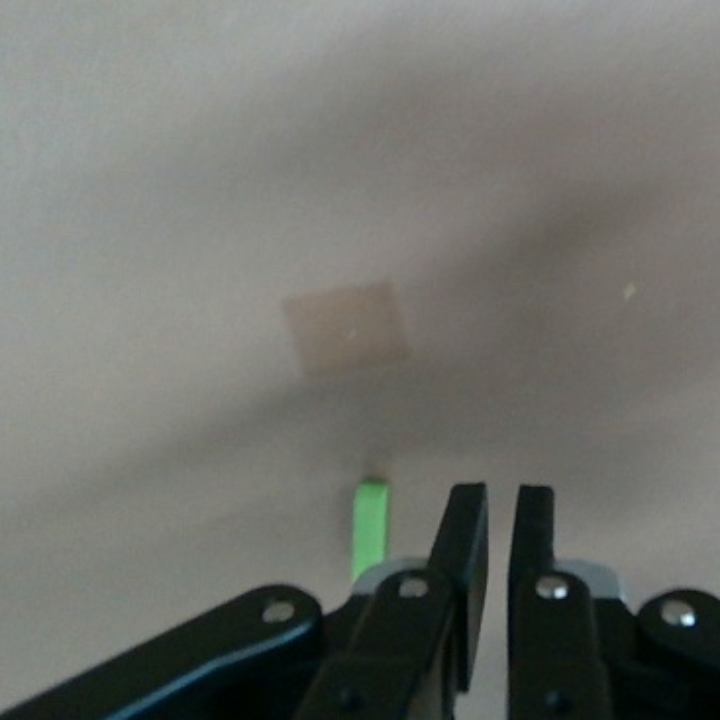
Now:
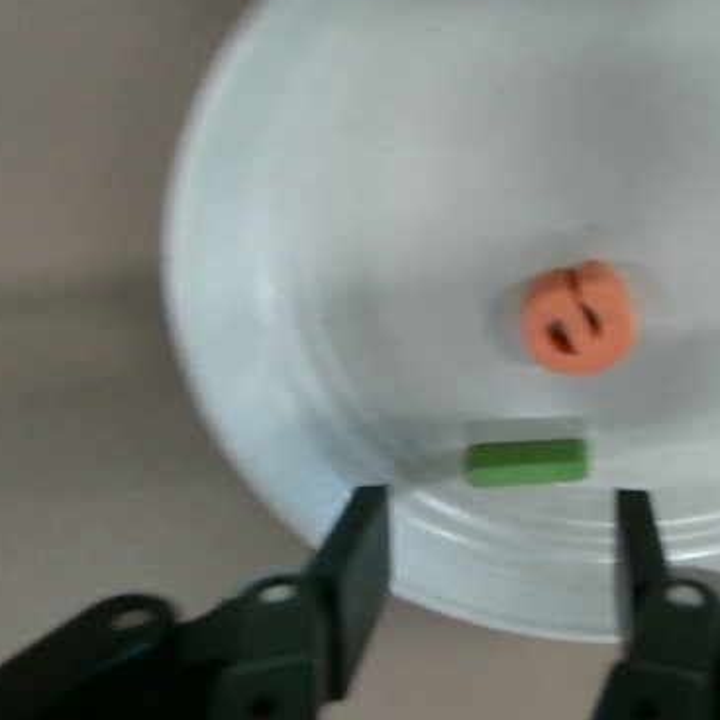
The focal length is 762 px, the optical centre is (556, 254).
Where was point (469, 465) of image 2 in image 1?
out of view
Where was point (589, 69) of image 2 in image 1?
out of view
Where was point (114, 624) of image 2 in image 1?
on the gripper
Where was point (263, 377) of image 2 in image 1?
out of view
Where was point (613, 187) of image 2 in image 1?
out of view
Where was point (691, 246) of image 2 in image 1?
out of view
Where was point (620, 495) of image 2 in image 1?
on the gripper
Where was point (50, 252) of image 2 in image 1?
out of view
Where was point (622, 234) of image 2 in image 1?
out of view
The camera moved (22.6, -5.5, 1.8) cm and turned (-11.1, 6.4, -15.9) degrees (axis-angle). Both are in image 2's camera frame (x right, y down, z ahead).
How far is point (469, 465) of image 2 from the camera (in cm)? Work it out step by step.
Same point in image 1: out of view, so can't triangulate
Depth ≈ 19.5 cm
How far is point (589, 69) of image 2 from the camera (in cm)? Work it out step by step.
Same point in image 1: out of view, so can't triangulate
Depth ≈ 15.0 cm
